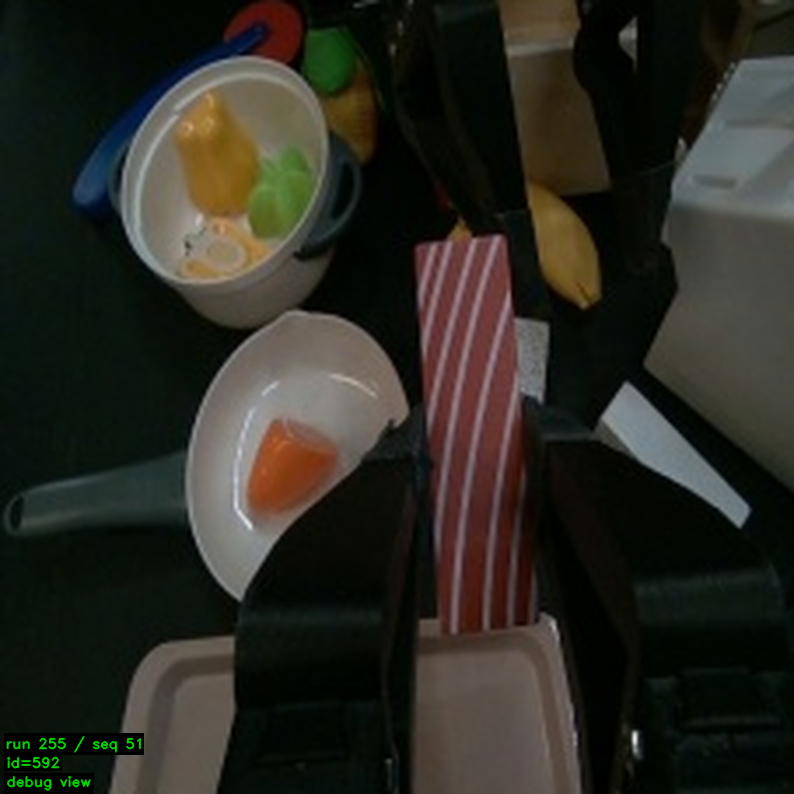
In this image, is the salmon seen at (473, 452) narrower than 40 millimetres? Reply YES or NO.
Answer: YES.
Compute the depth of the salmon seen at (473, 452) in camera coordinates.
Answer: 126 millimetres.
